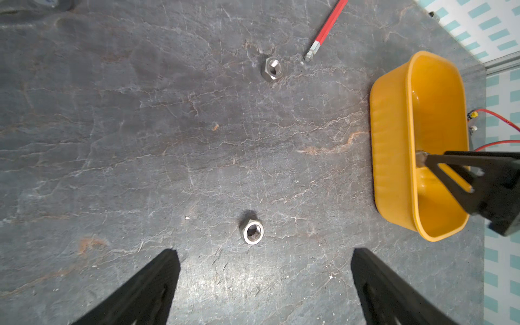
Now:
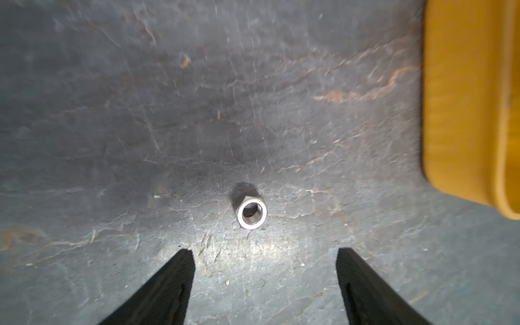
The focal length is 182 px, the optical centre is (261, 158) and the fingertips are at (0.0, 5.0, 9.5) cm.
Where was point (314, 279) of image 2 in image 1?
[296, 289]
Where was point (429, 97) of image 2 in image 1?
[375, 153]
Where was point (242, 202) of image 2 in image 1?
[247, 224]
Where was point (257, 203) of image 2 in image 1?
[257, 225]
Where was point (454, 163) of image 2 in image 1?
[392, 200]
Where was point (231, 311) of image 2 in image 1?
[232, 314]
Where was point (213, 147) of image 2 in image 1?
[229, 183]
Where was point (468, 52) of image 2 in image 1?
[393, 128]
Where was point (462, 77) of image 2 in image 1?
[392, 143]
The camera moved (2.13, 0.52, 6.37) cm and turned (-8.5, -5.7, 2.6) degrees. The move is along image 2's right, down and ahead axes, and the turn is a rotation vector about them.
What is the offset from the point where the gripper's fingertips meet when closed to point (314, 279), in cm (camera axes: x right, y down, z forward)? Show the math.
Same point in image 1: (296, 289)
Lens distortion: small
With the camera's turn undone = (296, 289) rotated by (8.5, 5.7, -2.6) degrees = (316, 252)
Parallax in y = 252 - 279 = -27 px
Pixels from centre = 252 - 158 = 94 px
Depth = (focal length * move down - pixels from centre * move ahead) / parallax = (182 * 0.52 - 94 * 6.37) / (-27) = (94.64 - 598.78) / (-27) = -504.14 / (-27) = 18.7 cm
Right of the camera ~ 5.5 cm
Down from the camera ~ 11.7 cm
From the fingertips = (right, down, depth) - fingertips = (5.5, 11.7, 18.7) - (0.0, 5.0, 9.5) = (5.5, 6.7, 9.2) cm
Would closing now pinch that exact spot? no
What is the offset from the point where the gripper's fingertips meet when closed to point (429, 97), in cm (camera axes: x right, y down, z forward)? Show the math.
Same point in image 1: (375, 153)
Lens distortion: small
With the camera's turn undone = (375, 153) rotated by (8.5, 5.7, -2.6) degrees = (403, 118)
Parallax in x = 403 - 429 = -26 px
Pixels from centre = 403 - 261 = 142 px
Depth = (focal length * move right - pixels from centre * move ahead) / parallax = (182 * 2.13 - 142 * 6.37) / (-26) = (387.66 - 904.54) / (-26) = -516.88 / (-26) = 19.9 cm
Right of the camera ~ 18.4 cm
Down from the camera ~ -6.2 cm
From the fingertips = (right, down, depth) - fingertips = (18.4, -6.2, 19.9) - (0.0, 5.0, 9.5) = (18.4, -11.2, 10.4) cm
Would closing now pinch that exact spot? no
